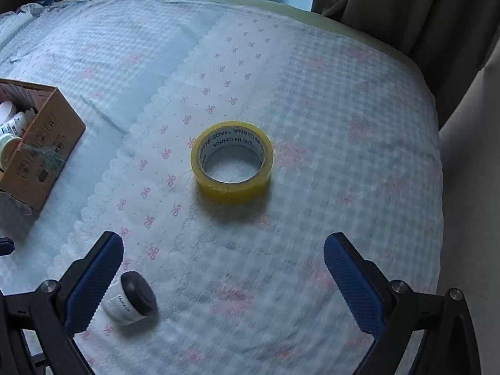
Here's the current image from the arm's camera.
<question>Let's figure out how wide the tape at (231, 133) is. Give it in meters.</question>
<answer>My estimate is 0.091 meters.</answer>
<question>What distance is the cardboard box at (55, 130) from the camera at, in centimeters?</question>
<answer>Roughly 28.5 centimeters from the viewpoint.</answer>
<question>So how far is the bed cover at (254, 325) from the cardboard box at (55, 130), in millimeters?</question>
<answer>It's about 362 millimeters.</answer>
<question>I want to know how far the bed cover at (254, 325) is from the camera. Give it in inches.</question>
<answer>8.2 inches from the camera.</answer>
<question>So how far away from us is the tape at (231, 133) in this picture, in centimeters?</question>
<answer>Roughly 29.8 centimeters from the viewpoint.</answer>
